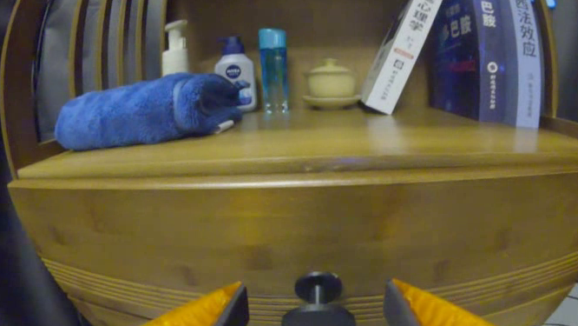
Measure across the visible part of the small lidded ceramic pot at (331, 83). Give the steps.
True size ~ 6.9 cm
Edge pixels: (305, 84), (356, 84)
Size in pixels = 356 - 305 = 51 px
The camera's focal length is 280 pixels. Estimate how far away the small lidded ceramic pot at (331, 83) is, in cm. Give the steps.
Distance = focal length * true size / size in pixels = 280 * 6.9 / 51 = 37.9 cm
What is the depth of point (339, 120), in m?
0.283
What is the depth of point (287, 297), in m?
0.156
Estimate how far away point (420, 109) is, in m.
0.398
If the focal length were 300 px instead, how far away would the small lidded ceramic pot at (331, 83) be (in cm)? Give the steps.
Distance = focal length * true size / size in pixels = 300 * 6.9 / 51 = 40.6 cm
